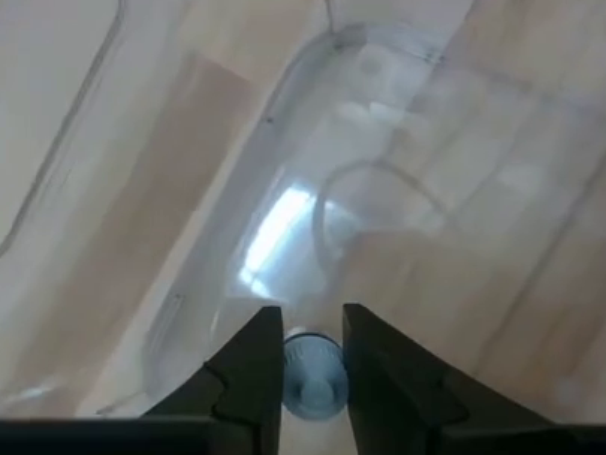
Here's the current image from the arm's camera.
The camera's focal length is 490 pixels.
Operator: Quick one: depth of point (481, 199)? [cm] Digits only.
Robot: 14.5
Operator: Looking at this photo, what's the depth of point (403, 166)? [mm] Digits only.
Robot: 149
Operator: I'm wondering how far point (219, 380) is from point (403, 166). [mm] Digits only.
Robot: 99
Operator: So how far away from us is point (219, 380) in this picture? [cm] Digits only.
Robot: 6.9
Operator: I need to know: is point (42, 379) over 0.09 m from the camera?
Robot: Yes
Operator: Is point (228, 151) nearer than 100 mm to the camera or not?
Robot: No
